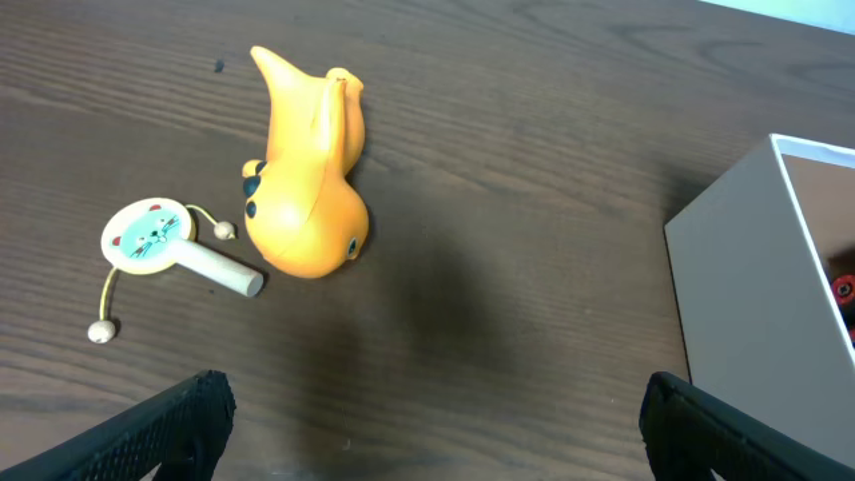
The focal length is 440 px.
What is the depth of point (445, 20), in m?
0.42
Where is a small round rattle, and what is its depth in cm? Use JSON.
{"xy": [150, 231], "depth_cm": 26.0}
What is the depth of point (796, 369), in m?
0.20
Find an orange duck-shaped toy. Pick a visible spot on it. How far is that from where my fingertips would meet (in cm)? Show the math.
Where the fingertips would meet: at (426, 394), depth ≈ 9.5 cm
Orange duck-shaped toy: at (307, 213), depth ≈ 22.0 cm
Ahead = object depth - fingertip depth = 22.0 - 9.5 = 12.5 cm
Right of the fingertips ≈ -6.1 cm
Down from the fingertips ≈ -4.8 cm
Total distance = √(ahead² + right² + down²) = √(12.5² + (-6.1)² + (-4.8)²) = 14.7 cm
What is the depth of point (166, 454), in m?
0.08
